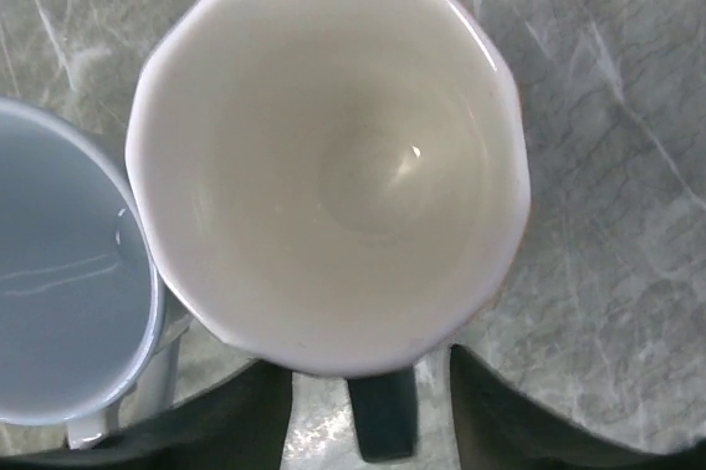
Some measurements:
left/right distance from the fingertips to the light blue ceramic mug
[A] 9.2 cm right [B] 9.2 cm left
[B] 9.2 cm left
find the forward offset of the light blue ceramic mug from the fingertips along the tool axis
Give it in cm.
1.1 cm.
